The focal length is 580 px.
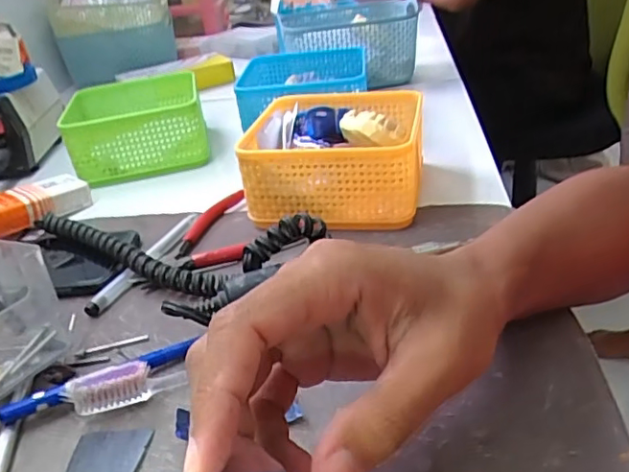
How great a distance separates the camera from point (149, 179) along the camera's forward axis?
0.547 meters

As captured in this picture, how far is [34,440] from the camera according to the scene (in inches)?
11.27

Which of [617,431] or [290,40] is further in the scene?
[290,40]

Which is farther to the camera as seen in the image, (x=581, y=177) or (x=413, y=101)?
(x=413, y=101)

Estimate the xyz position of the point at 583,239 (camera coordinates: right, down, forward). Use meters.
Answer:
(0.141, 0.002, 0.301)

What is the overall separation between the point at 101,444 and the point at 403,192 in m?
0.243

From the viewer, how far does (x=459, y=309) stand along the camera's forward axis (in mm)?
207

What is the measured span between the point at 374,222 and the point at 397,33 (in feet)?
1.097

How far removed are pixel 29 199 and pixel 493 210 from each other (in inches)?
14.64

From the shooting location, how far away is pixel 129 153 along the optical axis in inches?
21.20

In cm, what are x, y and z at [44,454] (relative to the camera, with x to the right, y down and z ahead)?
(-13.0, 10.5, 27.8)

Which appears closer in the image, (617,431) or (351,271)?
(351,271)

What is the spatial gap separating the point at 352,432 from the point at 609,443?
5.43 inches

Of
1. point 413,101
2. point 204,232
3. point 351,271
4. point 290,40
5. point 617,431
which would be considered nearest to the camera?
point 351,271

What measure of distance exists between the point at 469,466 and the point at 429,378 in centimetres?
8.4

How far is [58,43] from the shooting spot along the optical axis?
80.3 centimetres

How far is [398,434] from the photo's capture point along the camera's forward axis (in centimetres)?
17.5

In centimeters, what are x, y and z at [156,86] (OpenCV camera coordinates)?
(-17.7, -16.7, 64.7)

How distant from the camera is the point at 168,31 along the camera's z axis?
82.9cm

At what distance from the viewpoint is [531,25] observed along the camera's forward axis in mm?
1174

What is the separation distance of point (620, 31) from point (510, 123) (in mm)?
271

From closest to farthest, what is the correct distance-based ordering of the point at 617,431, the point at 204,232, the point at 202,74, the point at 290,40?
the point at 617,431
the point at 204,232
the point at 290,40
the point at 202,74

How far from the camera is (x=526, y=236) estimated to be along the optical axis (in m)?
0.276
